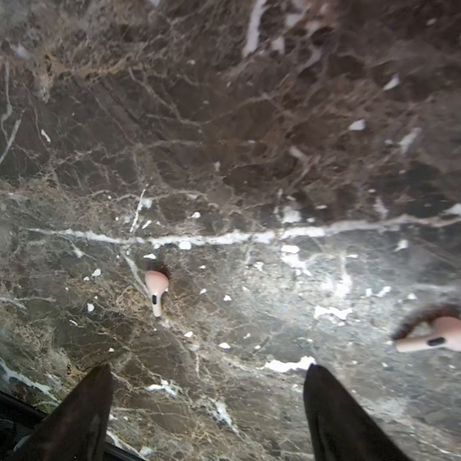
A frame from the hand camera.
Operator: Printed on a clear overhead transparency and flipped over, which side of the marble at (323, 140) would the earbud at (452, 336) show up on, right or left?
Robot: left
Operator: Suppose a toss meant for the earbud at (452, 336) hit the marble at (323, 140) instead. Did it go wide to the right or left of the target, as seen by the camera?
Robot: left
